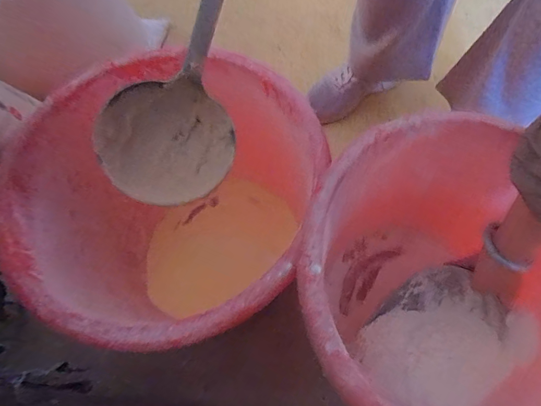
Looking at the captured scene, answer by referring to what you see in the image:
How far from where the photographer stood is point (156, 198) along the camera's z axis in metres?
0.372

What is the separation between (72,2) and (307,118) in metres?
0.637

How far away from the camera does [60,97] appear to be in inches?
18.14

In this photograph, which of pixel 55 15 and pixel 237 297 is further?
pixel 55 15

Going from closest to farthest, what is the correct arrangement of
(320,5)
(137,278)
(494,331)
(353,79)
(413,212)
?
(494,331), (413,212), (137,278), (353,79), (320,5)

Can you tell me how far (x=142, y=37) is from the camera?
1.017 m

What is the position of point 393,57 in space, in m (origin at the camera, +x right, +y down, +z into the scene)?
(0.218, -0.258, 0.610)

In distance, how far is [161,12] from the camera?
1.116 metres

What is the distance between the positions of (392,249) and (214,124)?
0.379 meters

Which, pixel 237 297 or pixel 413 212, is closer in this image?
pixel 237 297

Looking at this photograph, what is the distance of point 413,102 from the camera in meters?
0.750

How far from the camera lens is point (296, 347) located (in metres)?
0.648

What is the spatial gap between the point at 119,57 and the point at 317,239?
0.854m

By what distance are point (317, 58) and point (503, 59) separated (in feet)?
1.412

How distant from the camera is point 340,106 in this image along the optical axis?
69.5cm

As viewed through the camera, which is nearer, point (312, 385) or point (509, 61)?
point (509, 61)

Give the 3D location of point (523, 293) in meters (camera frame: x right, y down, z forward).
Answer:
(0.340, 0.122, 0.448)

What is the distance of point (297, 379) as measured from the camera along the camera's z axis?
62.5 centimetres

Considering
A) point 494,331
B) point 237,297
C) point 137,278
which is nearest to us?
point 237,297

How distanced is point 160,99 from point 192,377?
0.452 metres

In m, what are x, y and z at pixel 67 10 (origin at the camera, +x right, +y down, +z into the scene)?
(-0.389, -0.376, 0.755)

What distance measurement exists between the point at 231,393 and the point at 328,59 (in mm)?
700

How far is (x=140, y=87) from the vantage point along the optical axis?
384 millimetres
